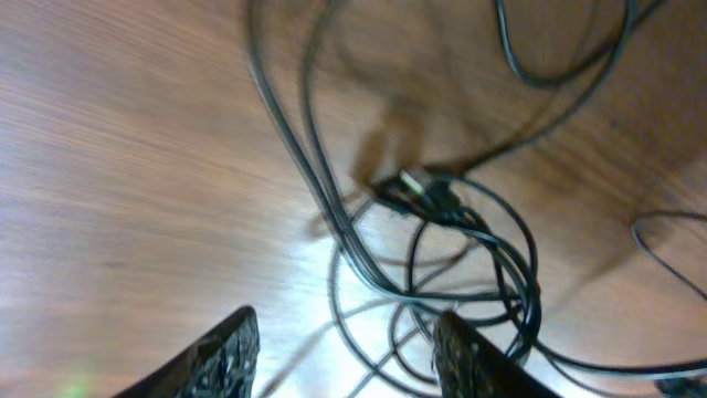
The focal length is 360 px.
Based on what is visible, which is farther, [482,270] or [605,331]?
[605,331]

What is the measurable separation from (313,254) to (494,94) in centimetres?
13.9

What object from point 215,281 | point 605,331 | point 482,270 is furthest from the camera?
point 605,331

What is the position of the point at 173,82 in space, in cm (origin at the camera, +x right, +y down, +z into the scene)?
(-7.6, -5.0, 15.1)

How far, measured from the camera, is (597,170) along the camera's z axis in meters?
0.249

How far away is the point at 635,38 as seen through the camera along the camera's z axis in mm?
202

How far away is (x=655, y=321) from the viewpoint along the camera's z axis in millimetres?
402

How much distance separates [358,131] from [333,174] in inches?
1.06

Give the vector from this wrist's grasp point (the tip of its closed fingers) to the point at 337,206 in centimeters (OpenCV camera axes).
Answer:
(-0.9, -3.0, 11.1)

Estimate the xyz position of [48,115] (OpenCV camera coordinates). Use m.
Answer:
(-0.125, -0.035, 0.145)

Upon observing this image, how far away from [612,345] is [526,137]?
0.336 metres

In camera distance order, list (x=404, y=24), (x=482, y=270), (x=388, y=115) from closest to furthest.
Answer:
(x=404, y=24), (x=388, y=115), (x=482, y=270)

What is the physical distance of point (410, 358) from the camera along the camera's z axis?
0.308m

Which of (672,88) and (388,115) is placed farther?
(672,88)

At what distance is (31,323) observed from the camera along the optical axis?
0.193 metres

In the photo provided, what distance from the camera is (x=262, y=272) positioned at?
216 millimetres

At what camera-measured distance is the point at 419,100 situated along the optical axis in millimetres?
185

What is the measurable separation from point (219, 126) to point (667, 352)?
0.598 meters

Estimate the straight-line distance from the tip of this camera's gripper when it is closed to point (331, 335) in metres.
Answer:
0.182

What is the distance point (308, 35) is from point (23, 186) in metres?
0.142

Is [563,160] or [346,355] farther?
[346,355]

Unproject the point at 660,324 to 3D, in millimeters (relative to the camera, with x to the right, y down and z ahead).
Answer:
(353, 144, 410)

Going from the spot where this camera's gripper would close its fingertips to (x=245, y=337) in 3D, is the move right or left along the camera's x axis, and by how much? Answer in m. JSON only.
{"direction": "left", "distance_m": 0.024}

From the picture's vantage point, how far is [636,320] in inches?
15.25

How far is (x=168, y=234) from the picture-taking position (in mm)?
187

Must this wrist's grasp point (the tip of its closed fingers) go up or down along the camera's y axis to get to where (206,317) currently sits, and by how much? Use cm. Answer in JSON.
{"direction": "down", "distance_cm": 4.0}

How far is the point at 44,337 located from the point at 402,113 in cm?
23.4
